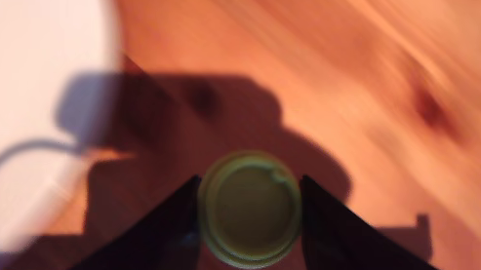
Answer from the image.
The width across the small olive-green coffee capsule works out to 2.7 cm.
The distance from the camera to the small olive-green coffee capsule is 11.5 cm.
